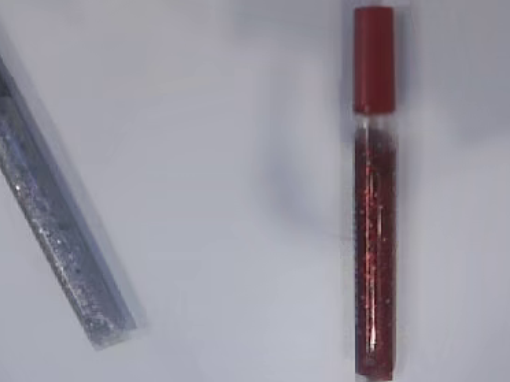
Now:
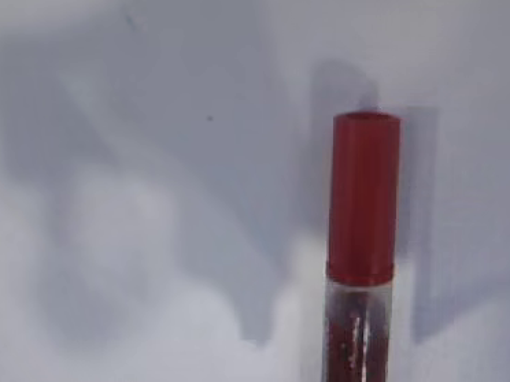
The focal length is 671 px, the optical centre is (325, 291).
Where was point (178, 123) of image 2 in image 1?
[267, 25]
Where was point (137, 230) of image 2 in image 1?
[242, 94]
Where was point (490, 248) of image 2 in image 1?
[458, 96]
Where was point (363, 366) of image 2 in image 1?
[378, 168]
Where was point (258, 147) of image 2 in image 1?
[313, 36]
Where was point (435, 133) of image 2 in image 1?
[418, 21]
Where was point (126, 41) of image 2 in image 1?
out of view
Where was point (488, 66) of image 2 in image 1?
out of view
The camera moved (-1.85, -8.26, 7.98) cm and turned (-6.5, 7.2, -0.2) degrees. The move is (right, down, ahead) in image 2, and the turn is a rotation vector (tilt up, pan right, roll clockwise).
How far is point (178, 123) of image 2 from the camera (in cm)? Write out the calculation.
Same point in image 1: (267, 25)
Lens distortion: small
With the camera's turn undone = (267, 25) rotated by (6.5, -7.2, 0.2) degrees = (176, -74)
Parallax in y = -74 - 123 = -197 px
Pixels from centre = -74 - 291 = -365 px
Depth = (focal length · move down - pixels from centre · move ahead) / parallax = (671 · (-8.26) - (-365) · 7.98) / (-197) = (-5542.46 - (-2912.7)) / (-197) = -2629.76 / (-197) = 13.3 cm
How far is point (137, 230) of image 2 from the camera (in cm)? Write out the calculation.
Same point in image 1: (242, 94)
Lens distortion: small
With the camera's turn undone = (242, 94) rotated by (6.5, -7.2, 0.2) degrees = (150, 1)
Parallax in y = 1 - 230 = -229 px
Pixels from centre = 1 - 291 = -290 px
Depth = (focal length · move down - pixels from centre · move ahead) / parallax = (671 · (-8.26) - (-290) · 7.98) / (-229) = (-5542.46 - (-2314.2)) / (-229) = -3228.26 / (-229) = 14.1 cm
